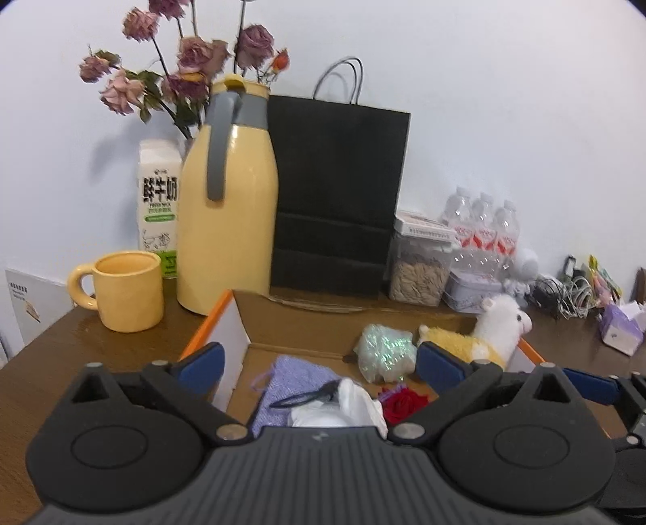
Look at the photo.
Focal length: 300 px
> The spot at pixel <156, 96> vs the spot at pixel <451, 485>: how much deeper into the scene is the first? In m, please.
0.344m.
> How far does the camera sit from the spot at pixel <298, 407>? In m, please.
0.183m.
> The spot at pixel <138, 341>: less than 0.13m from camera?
No.
